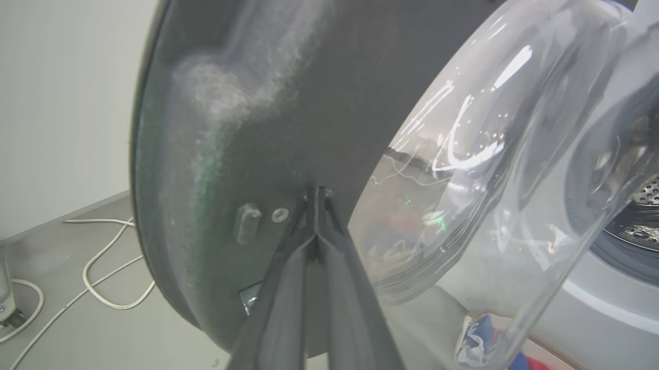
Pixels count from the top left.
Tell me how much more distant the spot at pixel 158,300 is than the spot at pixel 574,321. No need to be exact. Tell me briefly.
Close to 15 cm.

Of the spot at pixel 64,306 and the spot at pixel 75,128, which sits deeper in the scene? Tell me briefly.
The spot at pixel 75,128 is more distant.

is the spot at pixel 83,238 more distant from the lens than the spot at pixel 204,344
Yes

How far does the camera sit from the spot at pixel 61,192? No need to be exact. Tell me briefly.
Approximately 76 cm.

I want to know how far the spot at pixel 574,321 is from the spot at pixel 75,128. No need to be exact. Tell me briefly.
It comes to 129 cm.

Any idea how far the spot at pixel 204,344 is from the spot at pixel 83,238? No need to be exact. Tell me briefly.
~55 cm

